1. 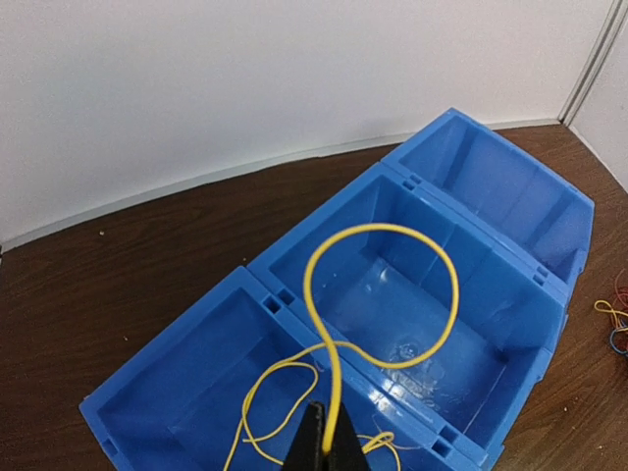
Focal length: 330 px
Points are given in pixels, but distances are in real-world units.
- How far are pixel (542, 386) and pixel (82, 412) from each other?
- 41.0 cm or so.
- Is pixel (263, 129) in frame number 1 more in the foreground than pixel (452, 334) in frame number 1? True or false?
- False.
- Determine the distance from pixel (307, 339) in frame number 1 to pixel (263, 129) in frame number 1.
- About 32.2 cm, straight-line.
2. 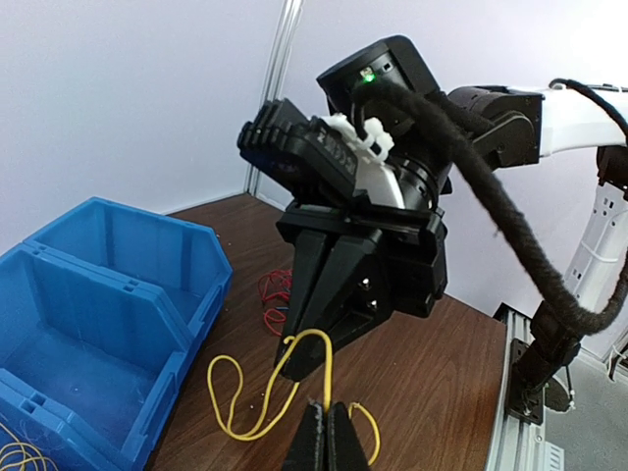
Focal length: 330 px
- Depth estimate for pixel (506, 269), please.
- Its depth is about 63.2 cm.
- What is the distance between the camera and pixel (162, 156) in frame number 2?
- 60.8 cm, roughly.
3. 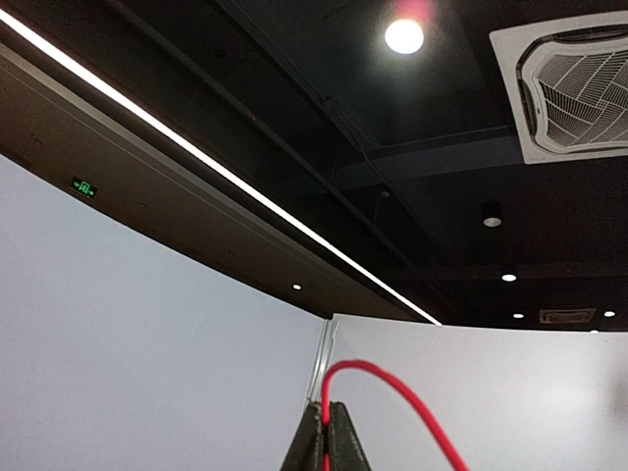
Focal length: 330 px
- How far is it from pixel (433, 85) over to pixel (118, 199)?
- My estimate is 319.1 cm.
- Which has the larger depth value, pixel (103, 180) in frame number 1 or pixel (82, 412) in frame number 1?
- I think pixel (103, 180) in frame number 1.
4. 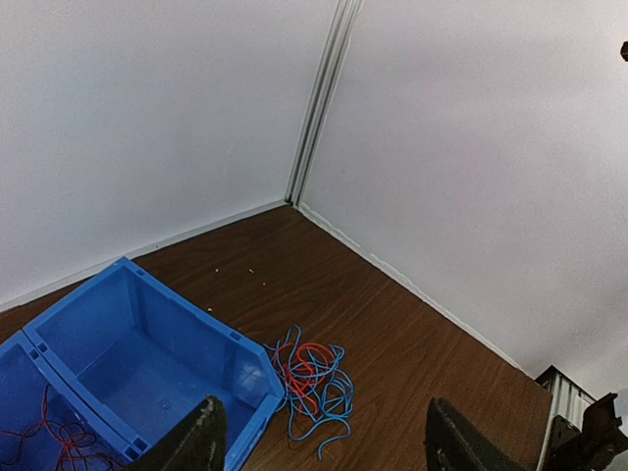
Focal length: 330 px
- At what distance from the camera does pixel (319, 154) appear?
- Its depth is about 73.3 cm.
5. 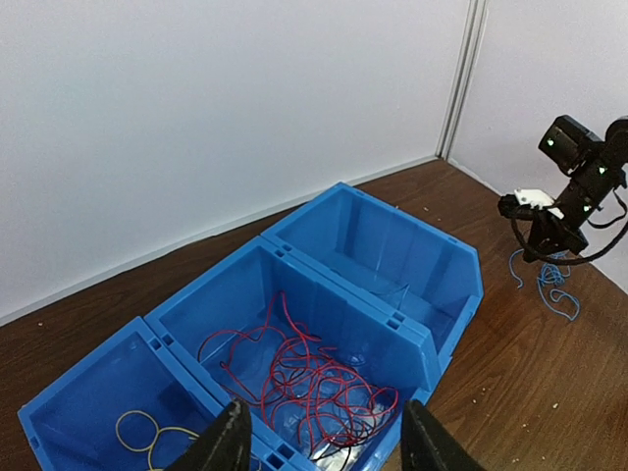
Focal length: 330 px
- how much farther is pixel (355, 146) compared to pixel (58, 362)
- Close to 31.9 cm.
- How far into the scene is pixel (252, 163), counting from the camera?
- Pixel (252, 163) sits about 52.0 cm away.
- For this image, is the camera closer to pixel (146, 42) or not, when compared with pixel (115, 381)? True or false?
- False.
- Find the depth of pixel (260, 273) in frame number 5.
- About 36.8 cm from the camera.
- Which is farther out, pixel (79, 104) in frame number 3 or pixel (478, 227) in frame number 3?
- Pixel (478, 227) in frame number 3, I'd say.
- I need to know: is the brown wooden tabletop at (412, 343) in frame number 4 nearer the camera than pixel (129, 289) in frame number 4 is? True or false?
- False.
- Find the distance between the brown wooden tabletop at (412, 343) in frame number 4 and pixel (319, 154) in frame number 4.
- Looks like 45.6 cm.
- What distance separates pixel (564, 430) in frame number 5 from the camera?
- I'd estimate 29.5 cm.
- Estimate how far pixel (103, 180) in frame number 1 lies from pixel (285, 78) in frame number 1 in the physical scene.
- Looks like 28.1 cm.
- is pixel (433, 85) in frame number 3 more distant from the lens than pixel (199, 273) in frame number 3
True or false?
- True.
